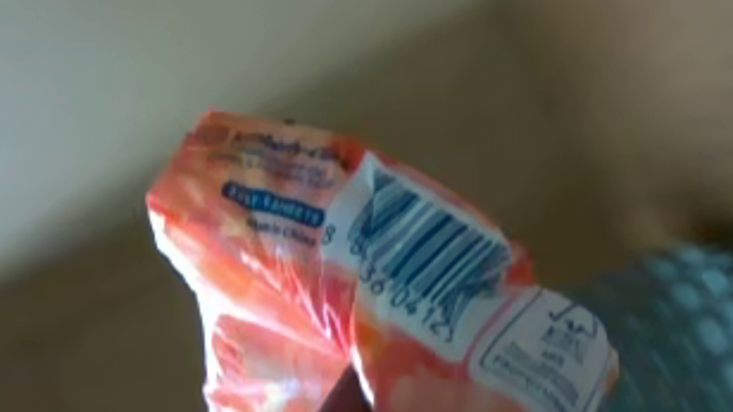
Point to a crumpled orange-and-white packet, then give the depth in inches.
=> (391, 315), 3 in
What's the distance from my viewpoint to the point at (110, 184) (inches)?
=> 31 in
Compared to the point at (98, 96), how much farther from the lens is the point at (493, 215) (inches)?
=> 11 in
